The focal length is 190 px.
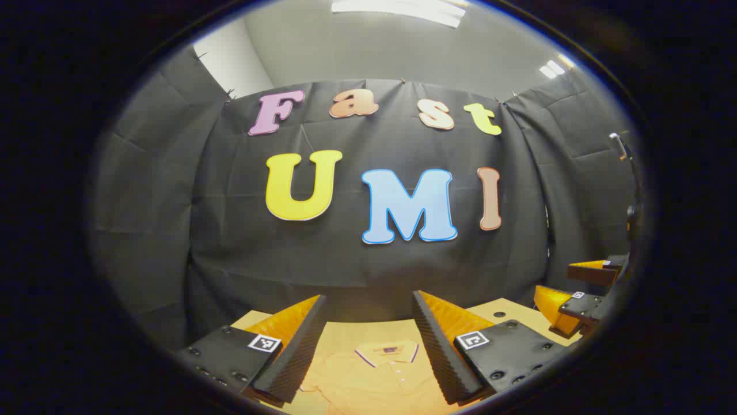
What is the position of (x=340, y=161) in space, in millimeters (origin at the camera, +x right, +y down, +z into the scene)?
(-111, -225, 691)

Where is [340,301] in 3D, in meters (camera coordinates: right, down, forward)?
(-0.110, 0.395, 0.633)

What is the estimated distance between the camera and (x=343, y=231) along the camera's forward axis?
0.667 metres

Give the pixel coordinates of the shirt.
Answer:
(368,374)

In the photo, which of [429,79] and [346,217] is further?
[429,79]

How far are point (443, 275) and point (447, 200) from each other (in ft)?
1.116

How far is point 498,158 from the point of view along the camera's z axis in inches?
26.00

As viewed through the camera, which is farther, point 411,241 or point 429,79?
point 429,79

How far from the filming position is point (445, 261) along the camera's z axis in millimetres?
657

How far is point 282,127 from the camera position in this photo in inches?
27.68

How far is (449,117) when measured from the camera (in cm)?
69.8

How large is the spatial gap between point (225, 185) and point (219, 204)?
107 millimetres

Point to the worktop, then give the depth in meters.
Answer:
(506,311), 0.511 meters

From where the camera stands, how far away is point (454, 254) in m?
0.657

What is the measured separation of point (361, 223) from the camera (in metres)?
0.674

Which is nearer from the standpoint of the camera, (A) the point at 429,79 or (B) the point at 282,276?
(B) the point at 282,276

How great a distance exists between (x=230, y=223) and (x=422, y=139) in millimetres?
929

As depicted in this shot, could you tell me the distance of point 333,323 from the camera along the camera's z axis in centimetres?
59.9

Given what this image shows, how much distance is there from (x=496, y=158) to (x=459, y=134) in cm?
21.6
